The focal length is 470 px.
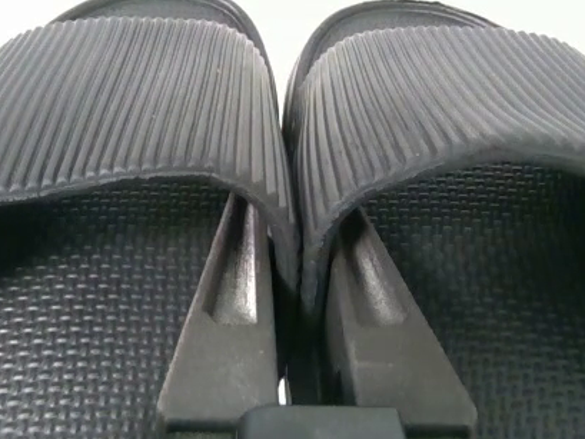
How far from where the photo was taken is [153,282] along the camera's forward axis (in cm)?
9.9

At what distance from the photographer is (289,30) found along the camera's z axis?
0.26 meters

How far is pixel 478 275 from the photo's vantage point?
0.11 metres

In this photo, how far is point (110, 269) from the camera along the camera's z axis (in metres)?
0.10

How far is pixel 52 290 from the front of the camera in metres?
0.10

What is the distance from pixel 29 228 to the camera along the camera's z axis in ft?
0.33

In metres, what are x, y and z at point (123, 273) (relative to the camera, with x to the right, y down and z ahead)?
(-0.037, 0.012, 0.099)

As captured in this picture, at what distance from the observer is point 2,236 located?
9.8 cm

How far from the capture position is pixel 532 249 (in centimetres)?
10.9

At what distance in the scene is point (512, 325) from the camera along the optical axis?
0.336 ft
